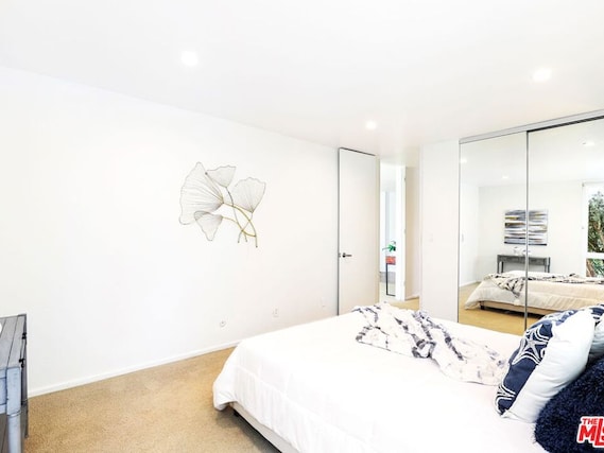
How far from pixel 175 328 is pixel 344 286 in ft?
7.96

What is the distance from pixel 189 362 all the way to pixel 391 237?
6.33 meters

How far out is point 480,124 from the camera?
374 centimetres

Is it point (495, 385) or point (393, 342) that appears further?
point (393, 342)

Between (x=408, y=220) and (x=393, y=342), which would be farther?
(x=408, y=220)

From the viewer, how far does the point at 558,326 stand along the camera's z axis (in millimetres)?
1316

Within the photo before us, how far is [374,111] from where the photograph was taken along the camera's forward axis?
11.0 ft

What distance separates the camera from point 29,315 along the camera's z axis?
2.44m

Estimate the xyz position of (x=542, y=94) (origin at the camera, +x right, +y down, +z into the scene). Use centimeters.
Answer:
(206, -113, 297)

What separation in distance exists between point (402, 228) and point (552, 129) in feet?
8.63

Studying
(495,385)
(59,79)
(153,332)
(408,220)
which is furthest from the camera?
(408,220)

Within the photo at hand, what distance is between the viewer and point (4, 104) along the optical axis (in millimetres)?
2355

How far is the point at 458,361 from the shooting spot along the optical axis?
5.99 ft

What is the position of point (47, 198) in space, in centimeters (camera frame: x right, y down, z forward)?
(-197, -21, 251)

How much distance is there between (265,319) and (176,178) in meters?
1.88

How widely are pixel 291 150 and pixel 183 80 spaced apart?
1.78 meters

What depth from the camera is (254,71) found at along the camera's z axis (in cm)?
251

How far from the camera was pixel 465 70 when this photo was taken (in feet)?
8.28

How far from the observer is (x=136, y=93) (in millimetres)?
2867

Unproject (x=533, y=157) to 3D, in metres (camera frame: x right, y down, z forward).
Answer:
(2.50, -0.75, 3.75)

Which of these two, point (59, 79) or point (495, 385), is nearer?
point (495, 385)

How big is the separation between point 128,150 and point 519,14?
2952 millimetres

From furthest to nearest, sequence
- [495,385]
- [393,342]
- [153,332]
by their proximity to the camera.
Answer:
[153,332] > [393,342] > [495,385]
